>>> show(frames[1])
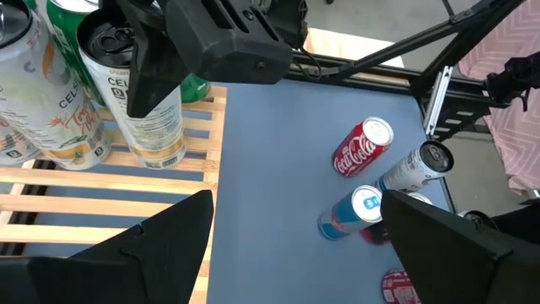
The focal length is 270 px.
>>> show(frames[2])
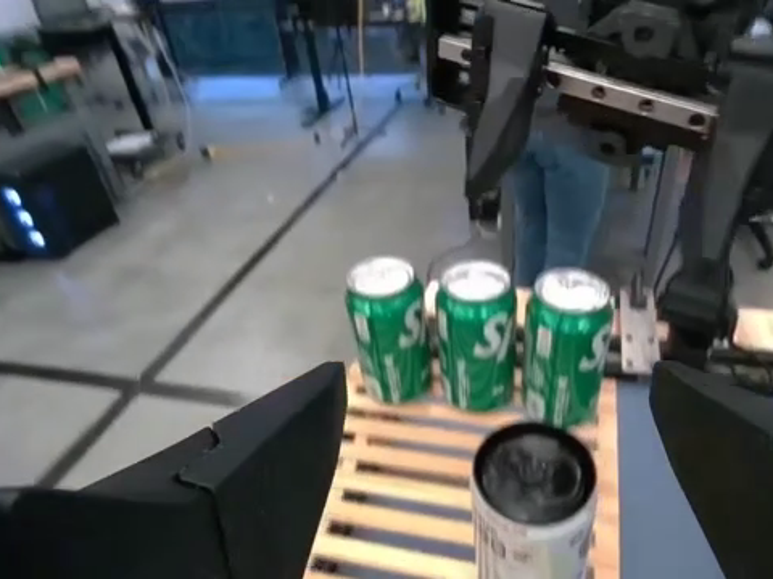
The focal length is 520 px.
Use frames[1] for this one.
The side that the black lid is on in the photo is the left.
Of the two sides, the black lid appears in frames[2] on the right.
